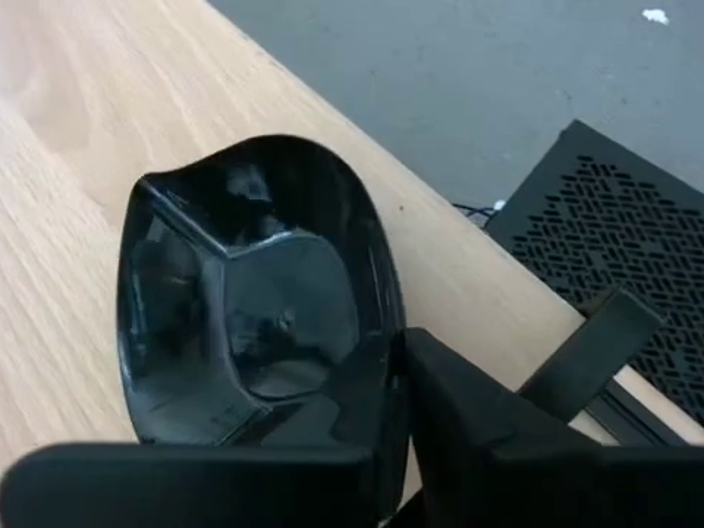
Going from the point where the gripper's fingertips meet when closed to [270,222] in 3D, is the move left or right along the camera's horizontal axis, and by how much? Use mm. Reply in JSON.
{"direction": "left", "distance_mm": 34}

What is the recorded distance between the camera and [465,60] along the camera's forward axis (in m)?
1.235

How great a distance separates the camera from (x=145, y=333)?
0.141 metres

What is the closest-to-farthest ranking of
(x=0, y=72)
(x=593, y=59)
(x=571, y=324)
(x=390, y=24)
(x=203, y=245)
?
(x=571, y=324) < (x=203, y=245) < (x=0, y=72) < (x=593, y=59) < (x=390, y=24)

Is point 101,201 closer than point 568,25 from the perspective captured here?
Yes

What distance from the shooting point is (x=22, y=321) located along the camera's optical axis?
0.159 metres

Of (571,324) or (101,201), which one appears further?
(101,201)

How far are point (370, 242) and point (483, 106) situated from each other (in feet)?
3.896

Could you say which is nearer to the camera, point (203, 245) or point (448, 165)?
point (203, 245)

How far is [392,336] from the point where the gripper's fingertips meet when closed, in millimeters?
6

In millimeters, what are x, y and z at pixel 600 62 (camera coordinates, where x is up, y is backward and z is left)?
(496, -1171, -611)

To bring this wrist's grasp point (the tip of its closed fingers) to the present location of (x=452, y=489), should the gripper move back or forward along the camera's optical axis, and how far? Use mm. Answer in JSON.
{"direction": "back", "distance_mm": 37}

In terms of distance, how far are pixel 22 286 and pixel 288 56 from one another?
1312 mm

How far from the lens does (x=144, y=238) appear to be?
0.147 m

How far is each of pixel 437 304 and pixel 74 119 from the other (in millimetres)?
148

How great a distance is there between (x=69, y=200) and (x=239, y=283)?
7.4cm

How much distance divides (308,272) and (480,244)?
1.98 inches

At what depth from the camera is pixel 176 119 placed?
164 millimetres

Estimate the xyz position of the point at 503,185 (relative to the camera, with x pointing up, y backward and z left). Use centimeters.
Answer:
(18.9, -114.9, -36.5)

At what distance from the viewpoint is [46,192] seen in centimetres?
16.9

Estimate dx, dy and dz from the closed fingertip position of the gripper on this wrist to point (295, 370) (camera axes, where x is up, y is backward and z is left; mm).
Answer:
(-11, -27, 25)

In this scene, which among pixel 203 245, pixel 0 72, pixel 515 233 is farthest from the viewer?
pixel 515 233

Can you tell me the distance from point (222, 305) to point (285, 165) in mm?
47

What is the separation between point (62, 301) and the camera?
0.158 m

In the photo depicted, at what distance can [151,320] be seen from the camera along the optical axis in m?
0.142

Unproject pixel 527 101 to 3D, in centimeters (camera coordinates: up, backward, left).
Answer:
(40.2, -118.3, -43.5)

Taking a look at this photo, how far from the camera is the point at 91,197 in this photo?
164 millimetres
